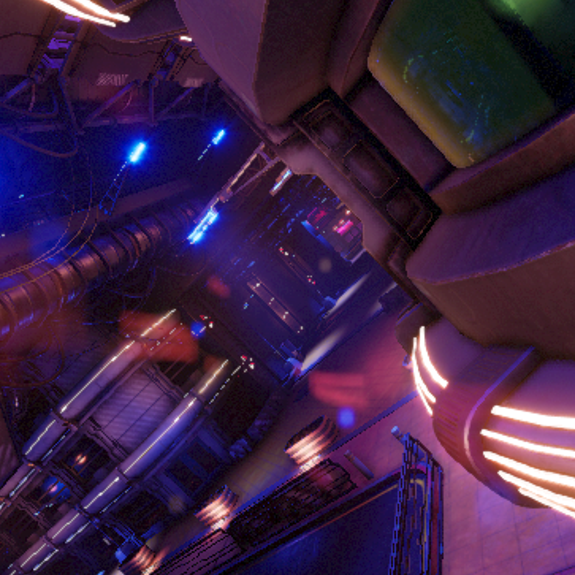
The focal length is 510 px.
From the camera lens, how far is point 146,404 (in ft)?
89.2

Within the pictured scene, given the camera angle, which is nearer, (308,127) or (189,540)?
(308,127)

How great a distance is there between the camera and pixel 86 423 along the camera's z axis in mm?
26641

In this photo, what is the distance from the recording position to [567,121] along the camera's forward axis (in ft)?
8.34

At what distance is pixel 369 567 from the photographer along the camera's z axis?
10.9 metres

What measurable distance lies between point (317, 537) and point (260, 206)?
812 inches

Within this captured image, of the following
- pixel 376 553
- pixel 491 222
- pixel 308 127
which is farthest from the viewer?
pixel 376 553

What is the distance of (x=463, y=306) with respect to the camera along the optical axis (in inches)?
132

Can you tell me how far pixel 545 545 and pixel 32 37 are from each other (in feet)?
42.8

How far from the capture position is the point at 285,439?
2384 centimetres

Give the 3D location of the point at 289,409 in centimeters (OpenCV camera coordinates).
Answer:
(6, 711, 2828)

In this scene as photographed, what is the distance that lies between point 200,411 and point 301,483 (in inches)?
550

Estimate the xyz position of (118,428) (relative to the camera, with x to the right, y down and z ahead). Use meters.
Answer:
(-9.39, 7.87, 26.66)

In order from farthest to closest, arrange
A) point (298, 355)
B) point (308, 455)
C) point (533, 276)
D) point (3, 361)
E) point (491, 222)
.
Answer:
1. point (298, 355)
2. point (308, 455)
3. point (3, 361)
4. point (491, 222)
5. point (533, 276)

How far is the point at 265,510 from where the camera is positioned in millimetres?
15515

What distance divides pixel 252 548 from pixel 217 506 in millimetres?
5611

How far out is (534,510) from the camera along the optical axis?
8602mm

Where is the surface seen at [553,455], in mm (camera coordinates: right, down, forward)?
(1241, 799, 2341)

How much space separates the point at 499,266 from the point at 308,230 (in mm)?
57273

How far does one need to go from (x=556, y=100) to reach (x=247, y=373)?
3090cm

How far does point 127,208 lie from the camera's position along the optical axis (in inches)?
869

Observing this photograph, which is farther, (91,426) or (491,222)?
(91,426)

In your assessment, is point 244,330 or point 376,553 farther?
point 244,330
